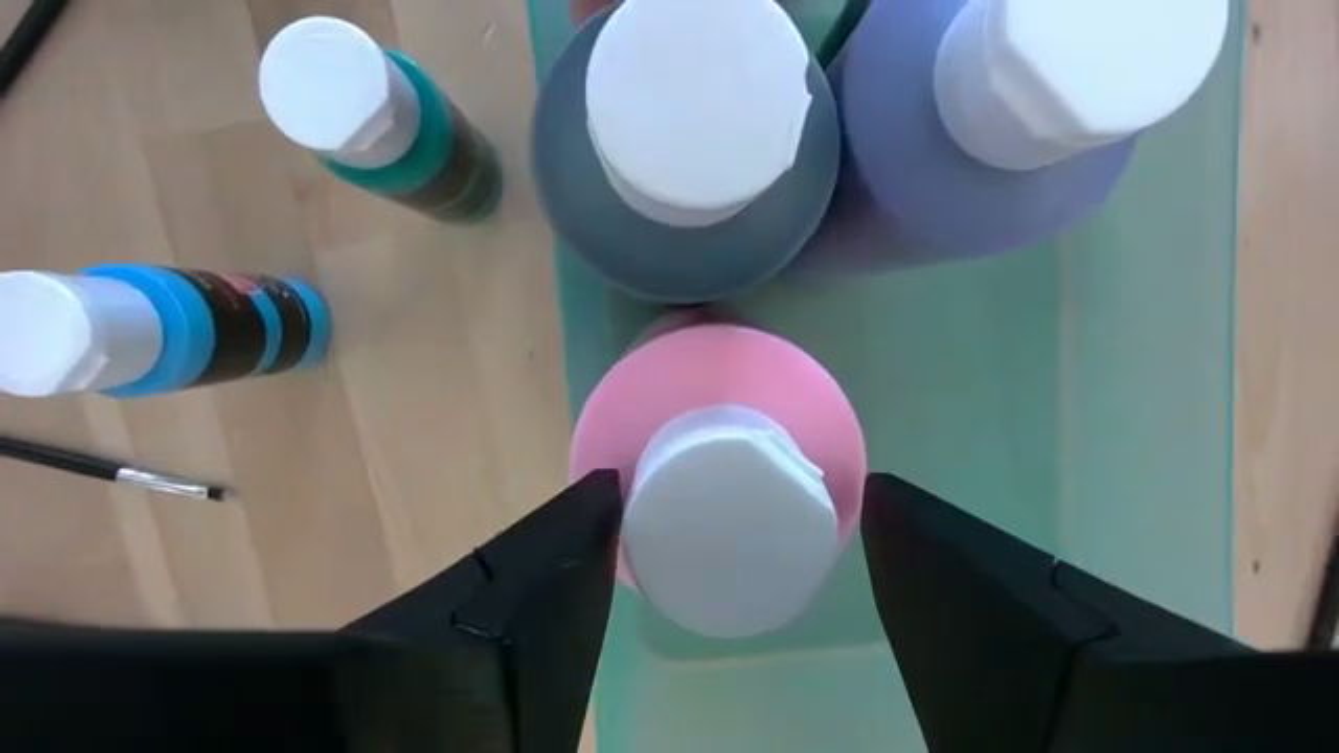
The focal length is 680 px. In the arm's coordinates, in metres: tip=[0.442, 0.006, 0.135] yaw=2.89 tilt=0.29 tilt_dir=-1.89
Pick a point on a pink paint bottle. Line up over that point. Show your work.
Pink paint bottle: at (718, 452)
Spot straight below the gripper: (738, 501)
Error right in the image ~ -0.005 m
Error up in the image ~ 0.012 m
Image right, in the arm's axes = (cos(yaw), sin(yaw)) = (cos(2.89), sin(2.89)) = (-0.969, 0.249)
Image up, in the arm's axes = (-sin(yaw), cos(yaw)) = (-0.249, -0.969)
Move = error right * image right + error up * image up = -0.005 * (-0.969, 0.249) + 0.012 * (-0.249, -0.969) = (0.002, -0.013) m
Target = tip + move = (0.442, 0.006) + (0.002, -0.013) = (0.444, -0.007) m
Length of the move = sqrt(0.002**2 + (-0.013)**2) = 0.013 m
Lined up before moving (within 0.02 m)? 0.013 < 0.02, so yes
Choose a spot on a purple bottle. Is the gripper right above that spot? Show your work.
Purple bottle: at (984, 145)
Spot straight below the gripper: (738, 501)
Error right in the image ~ 0.035 m
Error up in the image ~ 0.054 m
Image right, in the arm's axes = (cos(yaw), sin(yaw)) = (cos(2.89), sin(2.89)) = (-0.969, 0.249)
Image up, in the arm's axes = (-sin(yaw), cos(yaw)) = (-0.249, -0.969)
Move = error right * image right + error up * image up = 0.035 * (-0.969, 0.249) + 0.054 * (-0.249, -0.969) = (-0.047, -0.044) m
Target = tip + move = (0.442, 0.006) + (-0.047, -0.044) = (0.395, -0.038) m
Length of the move = sqrt((-0.047)**2 + (-0.044)**2) = 0.064 m
Lined up (within 0.02 m)? 0.064 >= 0.02, so no
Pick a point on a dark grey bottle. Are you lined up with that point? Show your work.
Dark grey bottle: at (685, 178)
Spot straight below the gripper: (738, 501)
Error right in the image ~ -0.009 m
Error up in the image ~ 0.045 m
Image right, in the arm's axes = (cos(yaw), sin(yaw)) = (cos(2.89), sin(2.89)) = (-0.969, 0.249)
Image up, in the arm's axes = (-sin(yaw), cos(yaw)) = (-0.249, -0.969)
Move = error right * image right + error up * image up = -0.009 * (-0.969, 0.249) + 0.045 * (-0.249, -0.969) = (-0.002, -0.046) m
Target = tip + move = (0.442, 0.006) + (-0.002, -0.046) = (0.440, -0.040) m
Length of the move = sqrt((-0.002)**2 + (-0.046)**2) = 0.046 m
Lined up (within 0.02 m)? 0.046 >= 0.02, so no
